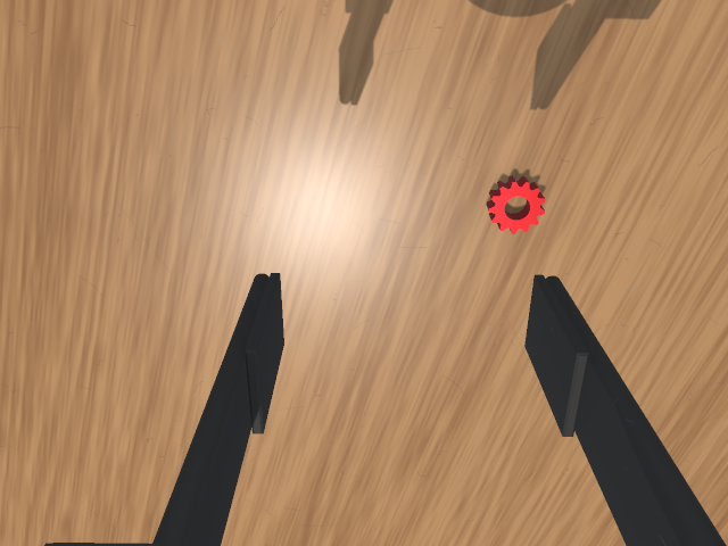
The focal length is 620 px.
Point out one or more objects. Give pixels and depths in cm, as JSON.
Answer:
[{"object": "gear", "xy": [516, 217], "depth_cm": 25.9}]

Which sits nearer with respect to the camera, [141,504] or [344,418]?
[344,418]

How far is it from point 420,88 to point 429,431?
17.1cm

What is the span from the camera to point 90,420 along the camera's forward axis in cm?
32.3

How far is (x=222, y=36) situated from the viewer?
0.781 ft

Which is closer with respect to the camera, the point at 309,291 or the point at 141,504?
the point at 309,291

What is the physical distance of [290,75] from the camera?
0.243 m

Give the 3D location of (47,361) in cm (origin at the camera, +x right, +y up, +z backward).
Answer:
(-15.7, -4.4, -30.8)

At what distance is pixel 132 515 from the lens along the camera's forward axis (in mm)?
352

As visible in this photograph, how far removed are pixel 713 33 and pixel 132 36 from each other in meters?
0.220

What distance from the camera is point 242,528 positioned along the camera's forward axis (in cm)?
35.3

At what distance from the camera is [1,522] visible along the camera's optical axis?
0.359m

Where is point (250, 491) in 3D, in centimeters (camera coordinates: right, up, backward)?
(-6.2, -12.0, -34.0)

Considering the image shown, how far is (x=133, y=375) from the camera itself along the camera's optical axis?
0.310 m

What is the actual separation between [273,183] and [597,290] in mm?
151

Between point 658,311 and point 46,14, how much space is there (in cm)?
28.4

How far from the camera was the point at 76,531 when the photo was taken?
36.0 cm

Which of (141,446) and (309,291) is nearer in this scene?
(309,291)
